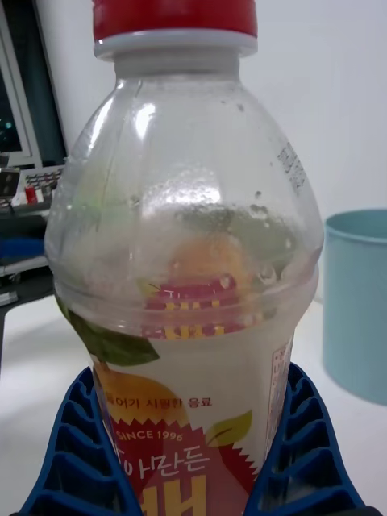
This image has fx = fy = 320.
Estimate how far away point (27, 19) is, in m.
2.745
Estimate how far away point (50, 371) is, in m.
0.534
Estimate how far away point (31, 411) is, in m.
0.449
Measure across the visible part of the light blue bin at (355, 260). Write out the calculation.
Physical size ≈ 25.3 cm
Opposite edges: (355, 211), (355, 393)
Size in the image = 393 - 211 = 182 px
